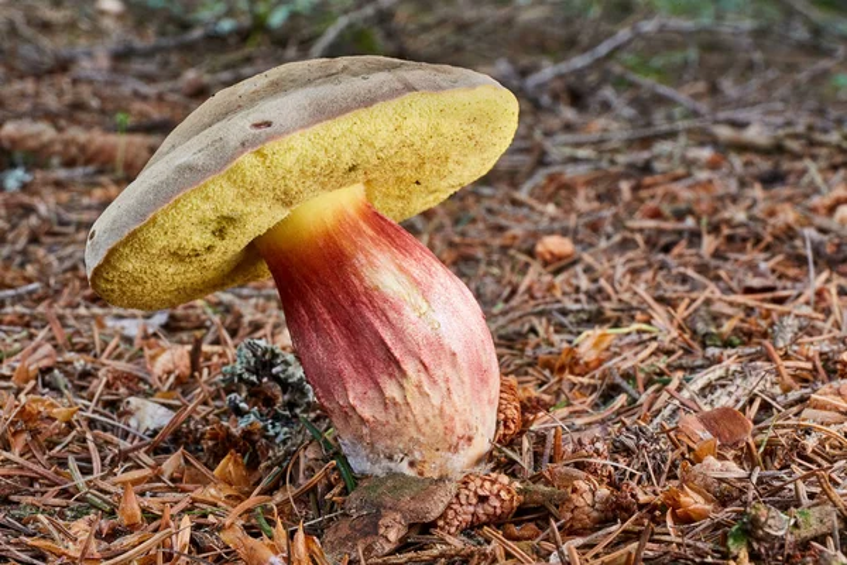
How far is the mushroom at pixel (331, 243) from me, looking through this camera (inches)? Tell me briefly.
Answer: Depth: 11.4 inches.
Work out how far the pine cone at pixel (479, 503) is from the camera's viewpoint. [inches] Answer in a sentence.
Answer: Its depth is about 10.9 inches.
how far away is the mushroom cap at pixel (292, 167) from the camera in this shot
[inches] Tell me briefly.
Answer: Depth: 10.1 inches.
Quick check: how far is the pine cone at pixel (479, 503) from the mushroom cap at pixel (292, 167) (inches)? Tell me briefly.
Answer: ~3.6 inches
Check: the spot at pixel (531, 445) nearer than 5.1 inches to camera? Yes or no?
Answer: no
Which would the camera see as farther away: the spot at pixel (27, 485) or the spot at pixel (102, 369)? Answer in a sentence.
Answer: The spot at pixel (102, 369) is further.
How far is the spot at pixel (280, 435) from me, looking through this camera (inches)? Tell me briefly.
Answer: Somewhere near 12.5 inches.
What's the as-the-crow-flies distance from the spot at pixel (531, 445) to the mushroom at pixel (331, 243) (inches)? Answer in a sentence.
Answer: They're about 2.9 inches apart.
